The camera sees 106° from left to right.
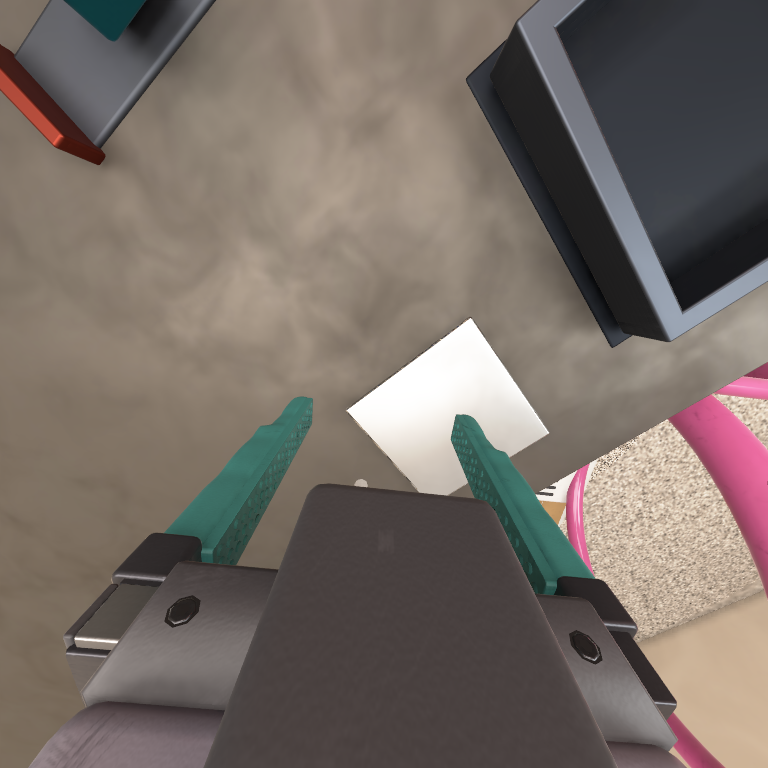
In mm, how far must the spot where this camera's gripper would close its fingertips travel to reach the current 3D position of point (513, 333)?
137

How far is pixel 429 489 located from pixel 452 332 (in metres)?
0.149

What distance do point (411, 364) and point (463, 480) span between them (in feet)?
0.407

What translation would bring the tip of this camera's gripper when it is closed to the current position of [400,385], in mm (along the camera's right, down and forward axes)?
(14, -19, 75)

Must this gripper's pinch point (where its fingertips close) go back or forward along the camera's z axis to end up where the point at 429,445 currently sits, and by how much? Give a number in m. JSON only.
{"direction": "forward", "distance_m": 0.093}

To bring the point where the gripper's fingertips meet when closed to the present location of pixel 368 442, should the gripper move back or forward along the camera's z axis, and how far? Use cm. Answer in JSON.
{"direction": "forward", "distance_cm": 9.8}

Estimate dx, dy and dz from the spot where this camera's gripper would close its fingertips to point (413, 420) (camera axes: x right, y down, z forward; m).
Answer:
(0.026, 0.012, 0.085)

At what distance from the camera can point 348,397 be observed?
252 millimetres

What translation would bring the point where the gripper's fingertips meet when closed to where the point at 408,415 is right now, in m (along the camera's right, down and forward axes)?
(0.022, 0.007, 0.084)

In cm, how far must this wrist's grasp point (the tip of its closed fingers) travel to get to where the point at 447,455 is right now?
12.1

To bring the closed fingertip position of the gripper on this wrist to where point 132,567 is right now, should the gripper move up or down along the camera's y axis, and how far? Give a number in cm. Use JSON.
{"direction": "down", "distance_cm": 1.8}

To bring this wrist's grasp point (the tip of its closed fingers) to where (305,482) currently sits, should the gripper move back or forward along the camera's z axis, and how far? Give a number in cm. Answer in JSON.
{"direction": "forward", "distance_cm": 11.3}

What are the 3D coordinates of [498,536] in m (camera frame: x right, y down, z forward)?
(0.016, 0.022, 0.042)

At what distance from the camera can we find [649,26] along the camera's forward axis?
0.565 ft

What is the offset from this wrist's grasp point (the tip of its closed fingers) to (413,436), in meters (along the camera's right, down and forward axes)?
(0.027, 0.026, 0.090)

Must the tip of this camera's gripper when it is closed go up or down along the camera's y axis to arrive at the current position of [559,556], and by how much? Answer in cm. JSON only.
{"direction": "down", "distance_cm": 2.6}

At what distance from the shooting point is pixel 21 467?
0.909 ft

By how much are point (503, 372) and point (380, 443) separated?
12.1cm

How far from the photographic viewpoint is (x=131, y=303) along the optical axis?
0.227 m

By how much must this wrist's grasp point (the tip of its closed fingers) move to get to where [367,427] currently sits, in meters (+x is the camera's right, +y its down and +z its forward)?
(-0.014, 0.018, 0.088)
